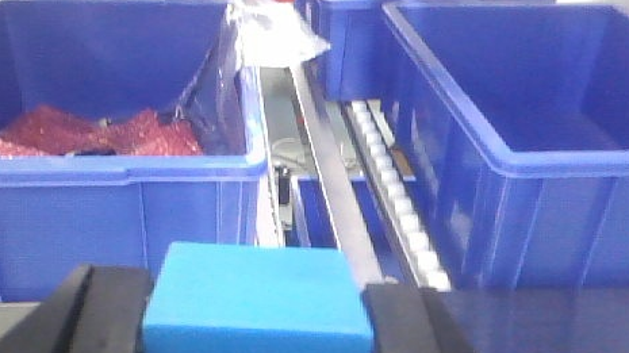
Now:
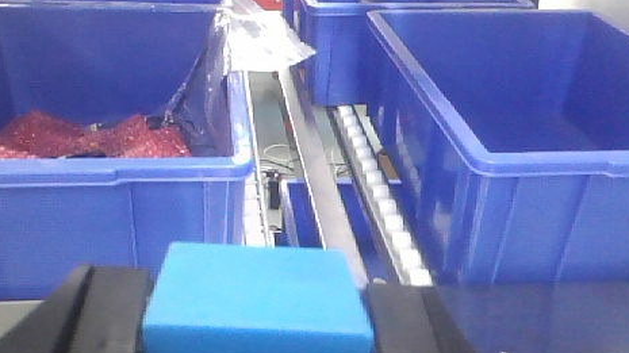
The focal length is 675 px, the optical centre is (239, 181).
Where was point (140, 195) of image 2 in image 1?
[151, 195]
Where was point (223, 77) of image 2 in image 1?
[236, 73]
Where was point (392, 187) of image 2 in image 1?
[408, 185]
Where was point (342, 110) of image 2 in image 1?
[356, 105]
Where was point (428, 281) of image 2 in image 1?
[445, 285]
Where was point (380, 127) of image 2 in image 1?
[395, 123]
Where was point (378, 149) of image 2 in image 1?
[391, 145]
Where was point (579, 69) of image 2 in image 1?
[600, 65]
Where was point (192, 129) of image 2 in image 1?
[203, 125]
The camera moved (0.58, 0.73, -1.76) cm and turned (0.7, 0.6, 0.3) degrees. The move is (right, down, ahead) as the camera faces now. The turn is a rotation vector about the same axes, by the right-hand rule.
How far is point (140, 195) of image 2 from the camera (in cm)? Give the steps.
Match in image 1: (151, 195)
Lens distortion: small
With the camera's turn undone = (151, 195) rotated by (-0.7, -0.6, -0.3) degrees = (144, 204)
Disparity in y = 204 - 195 = 9 px, too small to triangulate
Depth by eye ~ 57.9 cm
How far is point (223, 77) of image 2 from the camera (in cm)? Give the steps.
Match in image 1: (236, 73)
Lens distortion: small
With the camera's turn undone = (236, 73) rotated by (-0.7, -0.6, -0.3) degrees = (228, 81)
Disparity in x = 228 - 223 = 5 px, too small to triangulate
Depth by eye ~ 75.8 cm
